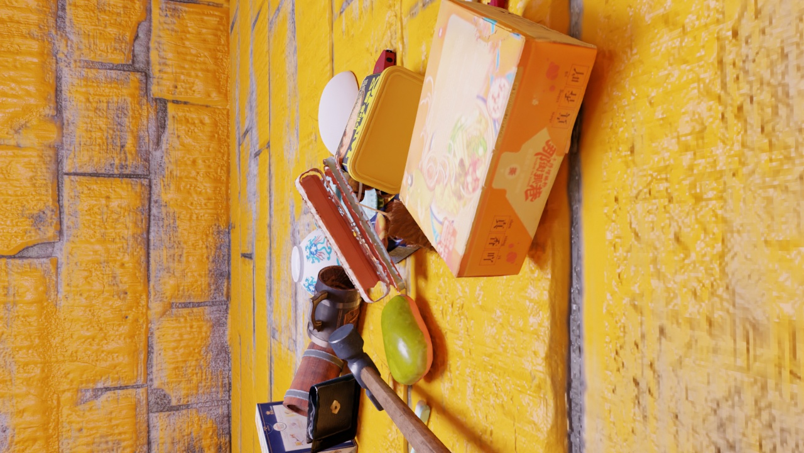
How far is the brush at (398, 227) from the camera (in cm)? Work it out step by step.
Edges: (393, 197), (431, 250)
Physical span parallel to the image plane ≈ 7.3 cm
Span in pixels = sqrt((431 - 393)^2 + (250 - 197)^2) = 65 px
Focal length ≈ 580 px
Depth = focal length * physical span / span in pixels = 580 * 7.3 / 65 = 65.1 cm
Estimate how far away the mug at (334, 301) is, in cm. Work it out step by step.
Edges: (339, 265), (326, 347)
Physical span parallel to the image plane ≈ 13.0 cm
Span in pixels = sqrt((339 - 326)^2 + (347 - 265)^2) = 83 px
Depth = focal length * physical span / span in pixels = 580 * 13.0 / 83 = 90.8 cm
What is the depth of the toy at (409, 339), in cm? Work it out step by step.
Edges: (397, 294), (416, 383)
Physical span parallel to the image plane ≈ 10.8 cm
Span in pixels = sqrt((416 - 397)^2 + (383 - 294)^2) = 91 px
Depth = focal length * physical span / span in pixels = 580 * 10.8 / 91 = 68.8 cm
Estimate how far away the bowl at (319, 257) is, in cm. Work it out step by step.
Edges: (329, 242), (294, 281)
Physical span parallel to the image plane ≈ 9.5 cm
Span in pixels = sqrt((329 - 294)^2 + (281 - 242)^2) = 52 px
Depth = focal length * physical span / span in pixels = 580 * 9.5 / 52 = 106.0 cm
